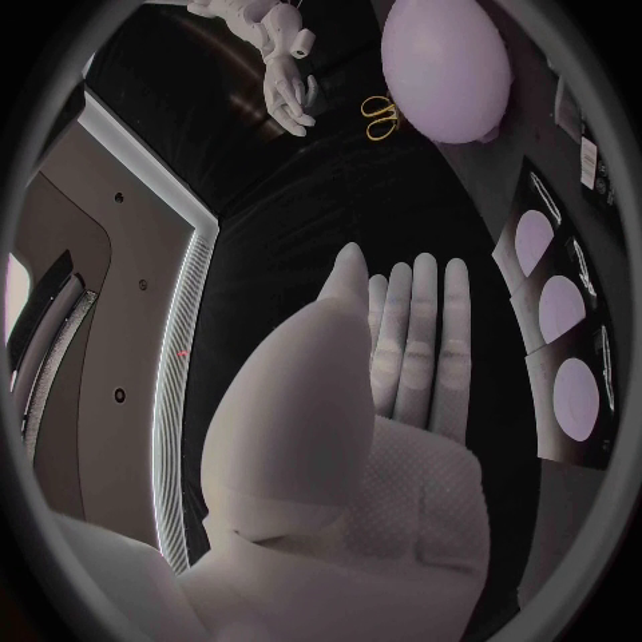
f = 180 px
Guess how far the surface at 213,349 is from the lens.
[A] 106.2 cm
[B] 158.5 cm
A

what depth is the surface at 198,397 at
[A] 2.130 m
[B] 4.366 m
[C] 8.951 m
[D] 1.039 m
D

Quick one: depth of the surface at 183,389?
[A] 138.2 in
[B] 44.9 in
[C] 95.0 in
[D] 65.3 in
B

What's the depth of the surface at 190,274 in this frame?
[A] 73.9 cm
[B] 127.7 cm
B

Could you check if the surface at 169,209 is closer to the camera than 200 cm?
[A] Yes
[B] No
A

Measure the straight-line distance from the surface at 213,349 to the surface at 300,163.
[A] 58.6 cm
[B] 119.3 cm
B

